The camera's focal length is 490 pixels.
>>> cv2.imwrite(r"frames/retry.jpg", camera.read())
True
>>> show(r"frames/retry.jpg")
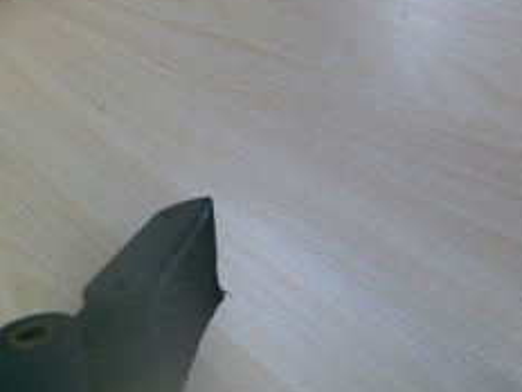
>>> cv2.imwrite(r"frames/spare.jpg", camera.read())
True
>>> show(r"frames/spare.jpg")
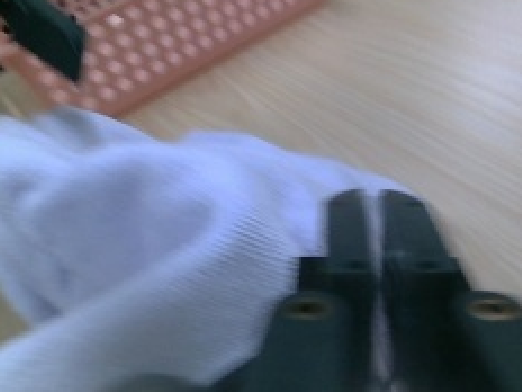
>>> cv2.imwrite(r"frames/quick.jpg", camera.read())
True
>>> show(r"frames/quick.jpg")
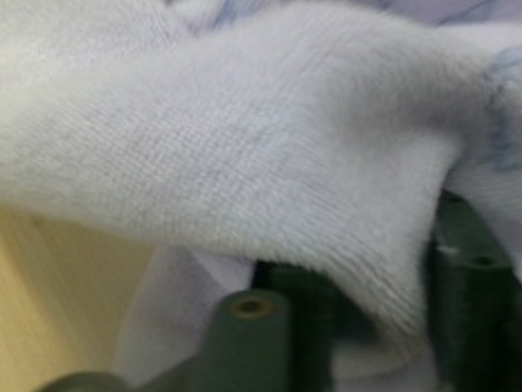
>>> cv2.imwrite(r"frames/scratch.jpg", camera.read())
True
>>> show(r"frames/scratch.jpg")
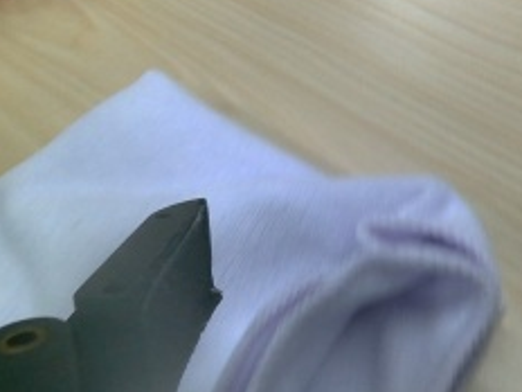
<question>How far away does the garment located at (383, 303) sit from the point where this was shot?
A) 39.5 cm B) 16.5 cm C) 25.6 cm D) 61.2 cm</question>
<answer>B</answer>
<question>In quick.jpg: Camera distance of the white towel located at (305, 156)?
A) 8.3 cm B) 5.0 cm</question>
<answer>A</answer>
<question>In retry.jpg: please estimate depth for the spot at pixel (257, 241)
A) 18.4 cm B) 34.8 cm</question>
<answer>A</answer>
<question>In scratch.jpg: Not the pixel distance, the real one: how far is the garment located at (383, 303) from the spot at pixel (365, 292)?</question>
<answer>0.8 cm</answer>
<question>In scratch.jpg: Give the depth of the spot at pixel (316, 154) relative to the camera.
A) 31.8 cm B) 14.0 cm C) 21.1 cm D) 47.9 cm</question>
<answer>C</answer>
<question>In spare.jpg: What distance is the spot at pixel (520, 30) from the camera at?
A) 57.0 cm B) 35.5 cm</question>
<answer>B</answer>
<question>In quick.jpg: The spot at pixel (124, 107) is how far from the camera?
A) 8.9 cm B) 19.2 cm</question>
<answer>A</answer>
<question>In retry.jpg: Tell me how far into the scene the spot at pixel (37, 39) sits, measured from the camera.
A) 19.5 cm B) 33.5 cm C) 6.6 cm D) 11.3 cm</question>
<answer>B</answer>
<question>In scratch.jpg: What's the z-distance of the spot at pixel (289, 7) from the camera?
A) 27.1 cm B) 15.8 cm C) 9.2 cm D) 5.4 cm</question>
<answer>A</answer>
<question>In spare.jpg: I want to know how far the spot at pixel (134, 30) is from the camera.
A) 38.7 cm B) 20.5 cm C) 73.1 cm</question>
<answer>A</answer>
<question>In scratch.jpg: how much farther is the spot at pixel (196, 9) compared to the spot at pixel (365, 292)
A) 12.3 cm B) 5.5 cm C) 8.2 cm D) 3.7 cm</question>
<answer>A</answer>
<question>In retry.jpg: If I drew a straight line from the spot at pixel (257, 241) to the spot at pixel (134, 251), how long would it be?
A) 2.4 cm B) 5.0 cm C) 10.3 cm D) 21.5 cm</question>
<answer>C</answer>
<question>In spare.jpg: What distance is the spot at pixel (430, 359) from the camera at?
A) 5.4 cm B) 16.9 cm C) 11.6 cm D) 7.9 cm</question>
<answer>D</answer>
